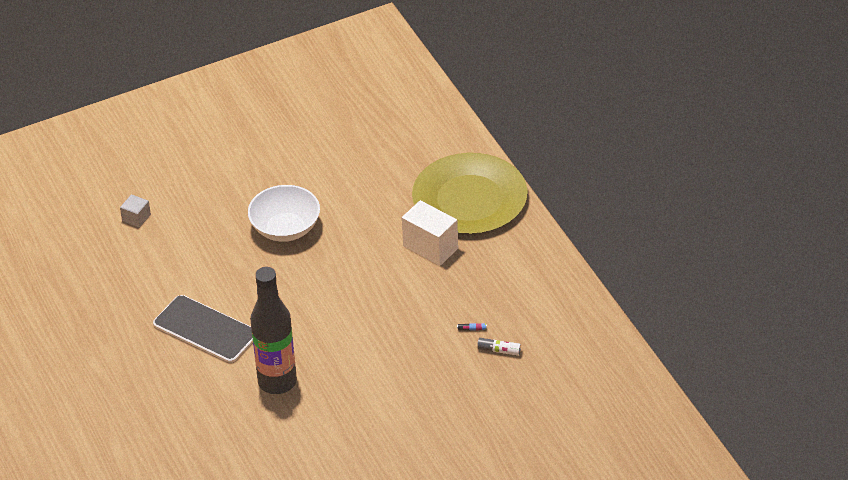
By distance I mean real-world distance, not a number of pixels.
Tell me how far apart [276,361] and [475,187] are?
53.2 centimetres

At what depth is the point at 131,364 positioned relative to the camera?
4065 mm

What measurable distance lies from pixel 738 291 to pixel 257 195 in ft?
3.85

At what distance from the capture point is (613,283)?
5.06 m

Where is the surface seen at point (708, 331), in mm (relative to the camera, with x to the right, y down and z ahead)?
(532, 171, 4964)

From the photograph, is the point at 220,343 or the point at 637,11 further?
the point at 637,11

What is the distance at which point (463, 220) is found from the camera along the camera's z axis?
425.3cm

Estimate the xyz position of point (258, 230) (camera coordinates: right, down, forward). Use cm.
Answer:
(-26.2, -1.5, 420.8)

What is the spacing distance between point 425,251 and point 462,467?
43.4cm

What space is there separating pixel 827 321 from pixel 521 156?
0.73 m

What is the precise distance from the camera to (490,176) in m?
4.32

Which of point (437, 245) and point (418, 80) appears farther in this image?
point (418, 80)

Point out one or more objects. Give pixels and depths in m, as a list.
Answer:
- bowl (284, 212): 4.279 m
- cube (135, 211): 4.251 m

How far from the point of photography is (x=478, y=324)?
4084mm

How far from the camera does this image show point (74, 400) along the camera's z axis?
13.178ft

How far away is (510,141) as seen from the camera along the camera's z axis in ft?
17.54

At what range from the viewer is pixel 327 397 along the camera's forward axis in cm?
400.3

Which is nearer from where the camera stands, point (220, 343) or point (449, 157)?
point (220, 343)
